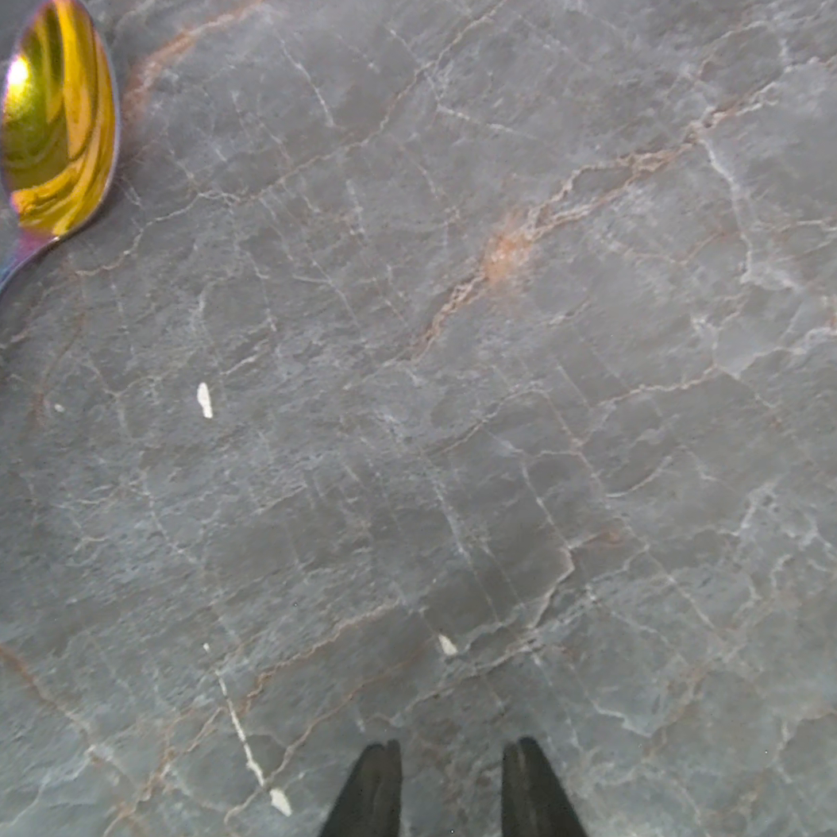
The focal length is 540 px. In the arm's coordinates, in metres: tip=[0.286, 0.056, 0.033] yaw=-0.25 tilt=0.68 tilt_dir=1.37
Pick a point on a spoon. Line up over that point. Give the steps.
Spoon: pixel (55, 142)
Going straight down, the gripper lands at: (460, 729)
Offset right in the image ≈ -0.102 m
Offset up in the image ≈ 0.130 m
Image right, in the arm's axes = (cos(yaw), sin(yaw)) = (cos(-0.25), sin(-0.25)) = (0.969, -0.247)
Image up, in the arm's axes = (-sin(yaw), cos(yaw)) = (0.247, 0.969)
Move = offset right × image right + offset up × image up = -0.102 × (0.969, -0.247) + 0.130 × (0.247, 0.969) = (-0.067, 0.151) m
New position = tip + move = (0.286, 0.056) + (-0.067, 0.151) = (0.219, 0.207) m
Distance to move = √((-0.067)² + 0.151²) = 0.165 m
Lined up before the move (within 0.02 m)? 0.165 ≥ 0.02, so no
